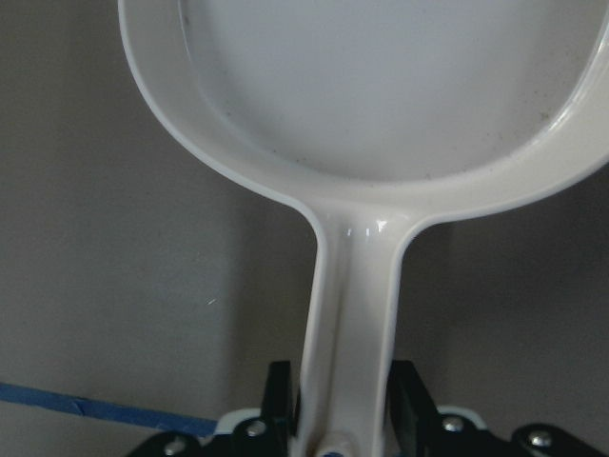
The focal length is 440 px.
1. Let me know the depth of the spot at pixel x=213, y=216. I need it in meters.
0.229 m.
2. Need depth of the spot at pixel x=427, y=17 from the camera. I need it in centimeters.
21.1 cm.
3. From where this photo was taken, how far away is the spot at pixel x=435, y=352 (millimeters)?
219 mm.
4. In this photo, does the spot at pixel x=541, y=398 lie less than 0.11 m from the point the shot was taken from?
No.
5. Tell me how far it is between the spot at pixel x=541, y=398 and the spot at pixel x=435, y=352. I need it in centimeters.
5.5 cm.
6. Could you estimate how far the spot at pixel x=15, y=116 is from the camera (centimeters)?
23.8 cm.
